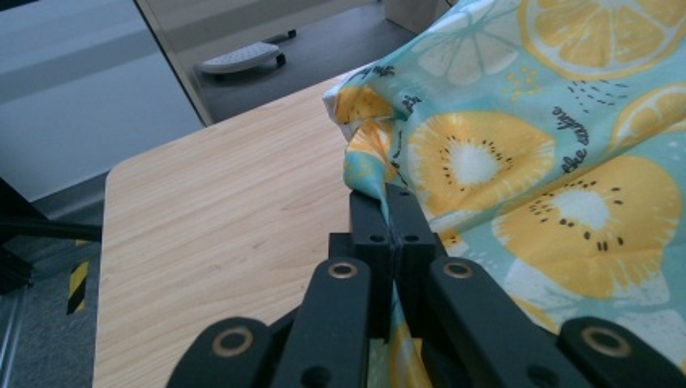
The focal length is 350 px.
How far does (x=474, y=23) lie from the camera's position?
0.151 m

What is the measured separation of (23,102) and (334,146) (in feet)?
3.890

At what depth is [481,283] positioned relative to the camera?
0.067 metres

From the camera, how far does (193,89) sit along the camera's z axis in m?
1.258

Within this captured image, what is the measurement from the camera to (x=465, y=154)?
15.1 cm

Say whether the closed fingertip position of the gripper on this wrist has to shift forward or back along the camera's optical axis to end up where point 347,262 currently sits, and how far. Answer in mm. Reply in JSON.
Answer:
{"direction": "back", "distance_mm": 39}

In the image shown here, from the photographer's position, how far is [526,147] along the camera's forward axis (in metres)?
0.152

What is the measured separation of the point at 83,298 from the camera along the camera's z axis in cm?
100.9

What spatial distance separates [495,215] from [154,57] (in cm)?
128.1

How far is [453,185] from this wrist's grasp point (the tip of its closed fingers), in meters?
0.049

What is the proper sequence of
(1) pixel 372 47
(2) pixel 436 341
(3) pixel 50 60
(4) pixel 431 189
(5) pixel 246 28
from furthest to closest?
(1) pixel 372 47 > (5) pixel 246 28 > (3) pixel 50 60 > (4) pixel 431 189 > (2) pixel 436 341

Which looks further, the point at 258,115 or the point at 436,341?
the point at 258,115

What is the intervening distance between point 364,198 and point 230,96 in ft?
5.504

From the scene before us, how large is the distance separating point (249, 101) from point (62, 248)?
887 mm

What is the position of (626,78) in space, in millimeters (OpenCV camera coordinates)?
(131, -54, 161)

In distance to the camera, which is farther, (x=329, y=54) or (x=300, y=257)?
(x=329, y=54)

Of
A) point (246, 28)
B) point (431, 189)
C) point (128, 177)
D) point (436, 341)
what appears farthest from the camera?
point (246, 28)

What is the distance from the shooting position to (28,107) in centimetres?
105.2

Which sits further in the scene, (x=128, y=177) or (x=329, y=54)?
(x=329, y=54)

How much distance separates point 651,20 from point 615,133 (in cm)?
6.9

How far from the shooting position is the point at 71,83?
1.067 m

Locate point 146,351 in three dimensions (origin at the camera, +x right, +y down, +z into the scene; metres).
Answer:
(-0.135, 0.108, 0.240)

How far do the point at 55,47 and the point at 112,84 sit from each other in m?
0.161

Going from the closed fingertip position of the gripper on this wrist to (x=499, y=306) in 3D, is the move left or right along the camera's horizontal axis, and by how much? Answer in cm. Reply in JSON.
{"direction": "right", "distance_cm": 1.7}

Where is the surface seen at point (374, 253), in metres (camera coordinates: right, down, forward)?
(0.007, 0.013, 0.080)

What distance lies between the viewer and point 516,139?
6.07 inches

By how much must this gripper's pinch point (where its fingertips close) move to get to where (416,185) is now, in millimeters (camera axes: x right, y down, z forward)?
(20, -11, 26)
